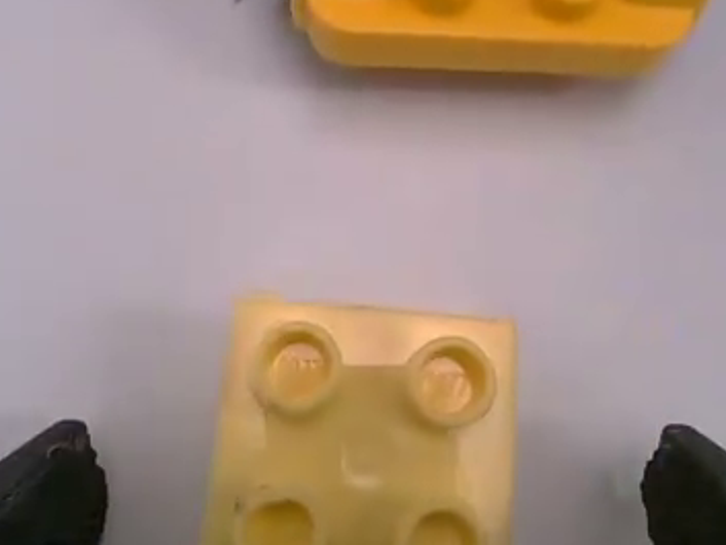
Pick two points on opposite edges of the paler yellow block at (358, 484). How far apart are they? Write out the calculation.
Physical span ≈ 3.1 cm
Edges: (210, 481), (510, 489)
Span in pixels = √((510 − 210)² + (489 − 481)²) = 300 px
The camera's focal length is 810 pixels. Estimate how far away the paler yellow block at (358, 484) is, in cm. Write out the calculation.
Depth = focal length × physical span ÷ span in pixels = 810 × 3.1 ÷ 300 = 8.4 cm
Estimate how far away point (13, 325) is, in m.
0.106
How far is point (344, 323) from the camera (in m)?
0.089
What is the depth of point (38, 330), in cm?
10.6
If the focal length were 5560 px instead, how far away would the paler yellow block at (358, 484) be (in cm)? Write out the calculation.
Depth = focal length × physical span ÷ span in pixels = 5560 × 3.1 ÷ 300 = 57.5 cm
